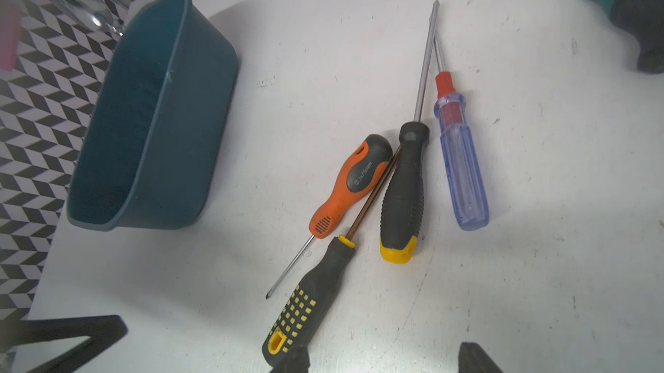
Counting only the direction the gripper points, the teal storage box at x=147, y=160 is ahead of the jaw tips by 5.8 inches.
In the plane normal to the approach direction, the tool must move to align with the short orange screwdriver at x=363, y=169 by 0.3 inches left and 1.5 inches up.
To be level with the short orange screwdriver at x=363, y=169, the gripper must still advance 3.9 inches.
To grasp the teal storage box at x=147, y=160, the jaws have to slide left.
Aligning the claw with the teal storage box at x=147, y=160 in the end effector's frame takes 7.8 inches left and 1.2 inches up.
